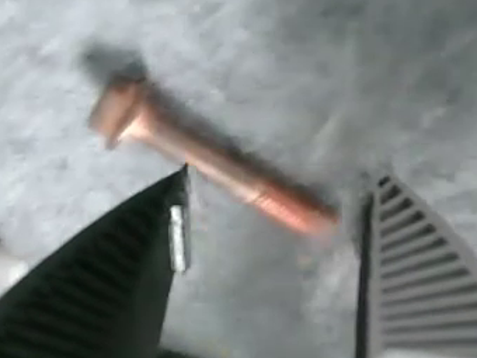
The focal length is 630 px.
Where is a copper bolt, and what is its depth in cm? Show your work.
Pixel: (208, 162)
Edge pixels: (101, 97), (298, 230)
Apparent size = √((298 - 101)² + (230 - 97)²) = 238 px
True size ≈ 6.2 cm
Distance from the camera = focal length · true size / apparent size = 630 · 6.2 / 238 = 16.4 cm
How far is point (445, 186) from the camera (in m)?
0.148
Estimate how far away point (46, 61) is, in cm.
16.0
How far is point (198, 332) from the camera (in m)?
0.212
